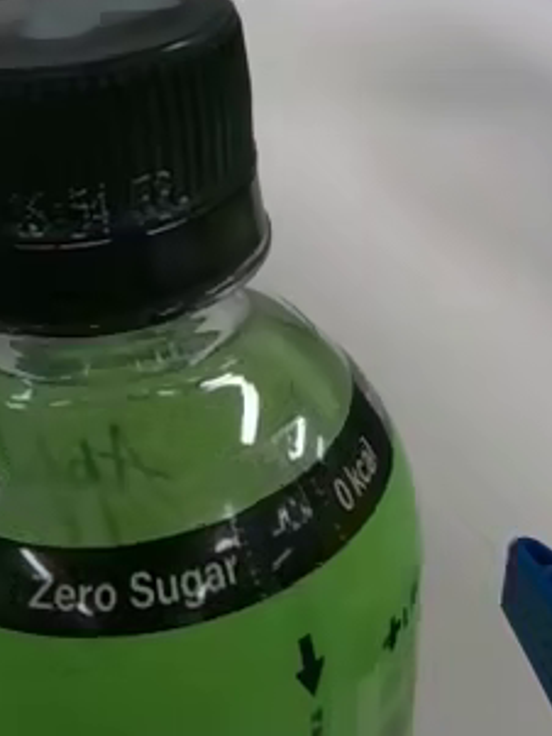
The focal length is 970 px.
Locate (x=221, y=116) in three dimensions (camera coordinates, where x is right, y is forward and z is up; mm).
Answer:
(-4, 76, 20)

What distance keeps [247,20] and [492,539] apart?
63.0 cm

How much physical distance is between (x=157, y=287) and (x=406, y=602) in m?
0.043

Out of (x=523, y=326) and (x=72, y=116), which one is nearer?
(x=72, y=116)

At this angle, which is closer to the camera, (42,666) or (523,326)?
(42,666)

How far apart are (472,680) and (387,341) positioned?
0.548ft

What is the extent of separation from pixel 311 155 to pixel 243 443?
1.662 feet

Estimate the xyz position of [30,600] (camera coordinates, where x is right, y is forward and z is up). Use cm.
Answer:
(-2.1, 8.0, -1.9)

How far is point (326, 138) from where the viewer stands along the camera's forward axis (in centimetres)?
59.5

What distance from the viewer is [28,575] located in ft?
0.264

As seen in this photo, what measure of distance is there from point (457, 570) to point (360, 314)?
0.149 meters

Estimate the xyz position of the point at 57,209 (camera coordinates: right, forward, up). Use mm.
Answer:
(-17, 72, 12)

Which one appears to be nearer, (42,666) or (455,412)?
(42,666)

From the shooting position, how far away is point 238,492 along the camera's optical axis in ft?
0.276

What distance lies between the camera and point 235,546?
3.27 inches

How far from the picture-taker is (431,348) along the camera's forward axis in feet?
1.317

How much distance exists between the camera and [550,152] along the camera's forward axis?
564mm

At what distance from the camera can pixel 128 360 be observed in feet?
0.267

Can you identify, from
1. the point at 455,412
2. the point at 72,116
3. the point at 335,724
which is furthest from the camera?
the point at 455,412

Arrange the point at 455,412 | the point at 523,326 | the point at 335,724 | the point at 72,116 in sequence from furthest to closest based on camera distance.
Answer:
the point at 523,326 > the point at 455,412 > the point at 335,724 > the point at 72,116

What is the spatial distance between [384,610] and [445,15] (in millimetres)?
788

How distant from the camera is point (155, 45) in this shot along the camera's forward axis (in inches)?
2.78

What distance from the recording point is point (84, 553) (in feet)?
0.264
